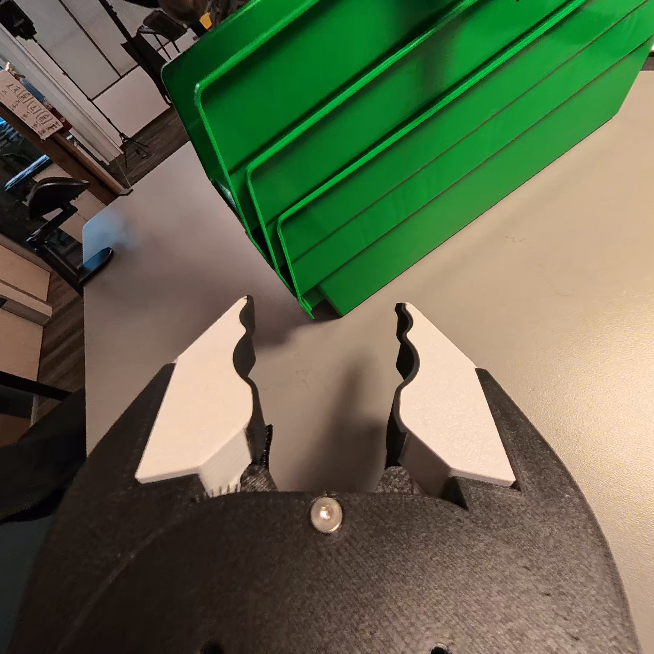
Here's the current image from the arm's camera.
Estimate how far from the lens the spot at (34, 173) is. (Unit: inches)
105.5 in.
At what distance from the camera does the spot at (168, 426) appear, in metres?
0.070 m.
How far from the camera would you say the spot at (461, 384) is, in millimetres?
85 mm.
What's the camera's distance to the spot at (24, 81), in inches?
70.3 in.
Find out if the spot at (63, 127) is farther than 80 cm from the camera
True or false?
True.
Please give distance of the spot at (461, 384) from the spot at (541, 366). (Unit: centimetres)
9.5 cm.
